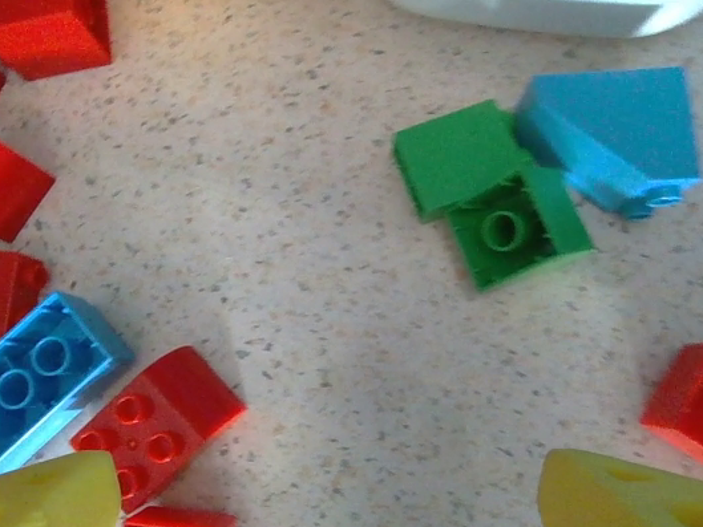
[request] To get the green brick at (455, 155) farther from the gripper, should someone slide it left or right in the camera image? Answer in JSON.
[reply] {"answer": "right"}
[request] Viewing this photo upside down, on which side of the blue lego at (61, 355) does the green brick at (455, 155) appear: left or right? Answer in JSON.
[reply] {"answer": "left"}
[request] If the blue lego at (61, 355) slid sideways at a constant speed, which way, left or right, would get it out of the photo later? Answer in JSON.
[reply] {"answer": "right"}
